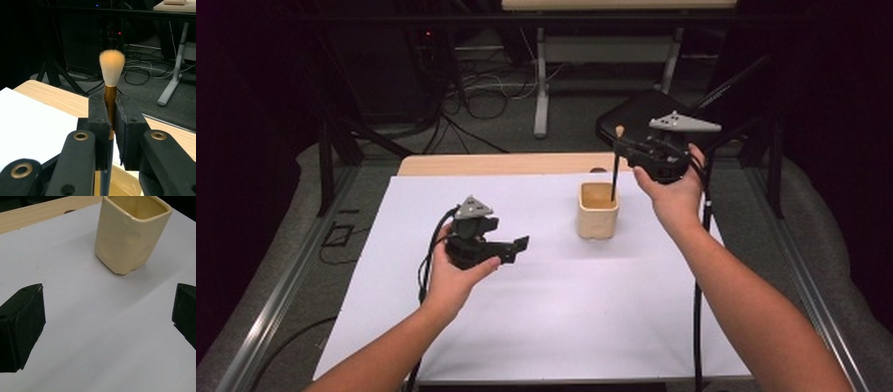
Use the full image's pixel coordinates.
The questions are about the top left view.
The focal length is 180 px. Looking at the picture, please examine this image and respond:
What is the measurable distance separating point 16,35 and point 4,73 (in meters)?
0.310

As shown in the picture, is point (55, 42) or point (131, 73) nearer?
point (55, 42)

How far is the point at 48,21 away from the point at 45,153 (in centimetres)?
129.8

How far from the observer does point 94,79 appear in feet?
6.061

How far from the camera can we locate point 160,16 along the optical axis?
965 millimetres

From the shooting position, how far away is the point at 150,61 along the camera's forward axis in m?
2.054

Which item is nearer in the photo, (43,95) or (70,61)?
(43,95)

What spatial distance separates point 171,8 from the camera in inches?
42.01

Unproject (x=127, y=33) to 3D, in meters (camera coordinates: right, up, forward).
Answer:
(0.367, 0.801, 2.191)

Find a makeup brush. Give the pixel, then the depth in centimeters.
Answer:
(110, 86), 10.0 centimeters

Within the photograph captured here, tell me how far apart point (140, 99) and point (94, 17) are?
78.6 cm

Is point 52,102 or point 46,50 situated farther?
point 46,50

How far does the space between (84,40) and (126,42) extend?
0.823 meters

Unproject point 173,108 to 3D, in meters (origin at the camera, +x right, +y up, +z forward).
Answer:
(0.598, -0.080, 1.419)

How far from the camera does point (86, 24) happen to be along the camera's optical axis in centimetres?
151.5

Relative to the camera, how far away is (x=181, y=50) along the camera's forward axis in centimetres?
145.2

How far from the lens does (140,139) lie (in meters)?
0.075

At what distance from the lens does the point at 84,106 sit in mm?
542
